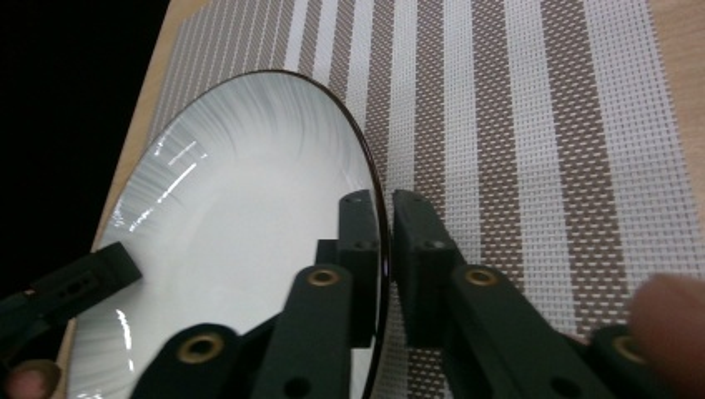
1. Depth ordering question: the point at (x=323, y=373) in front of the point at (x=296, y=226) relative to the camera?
yep
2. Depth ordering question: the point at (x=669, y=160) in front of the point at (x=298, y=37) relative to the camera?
yep
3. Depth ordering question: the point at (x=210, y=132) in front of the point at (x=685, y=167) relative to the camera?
nope
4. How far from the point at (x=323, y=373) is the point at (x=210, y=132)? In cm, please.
15.8
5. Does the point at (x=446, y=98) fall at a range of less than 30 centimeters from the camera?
yep
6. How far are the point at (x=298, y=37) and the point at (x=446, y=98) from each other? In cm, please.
10.7
